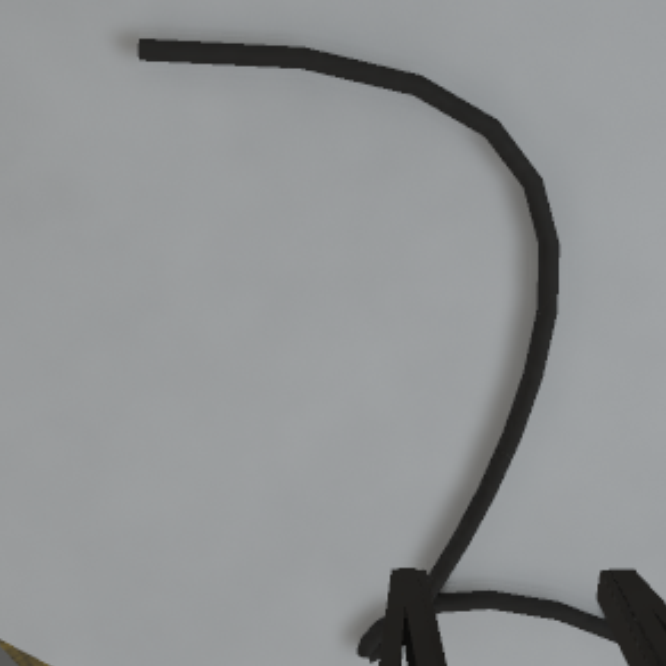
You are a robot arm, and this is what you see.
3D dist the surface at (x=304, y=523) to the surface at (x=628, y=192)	129 millimetres
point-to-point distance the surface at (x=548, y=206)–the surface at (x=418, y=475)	86 millimetres
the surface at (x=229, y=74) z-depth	187 millimetres
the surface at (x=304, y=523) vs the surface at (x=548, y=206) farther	the surface at (x=304, y=523)
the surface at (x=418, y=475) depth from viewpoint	235 millimetres
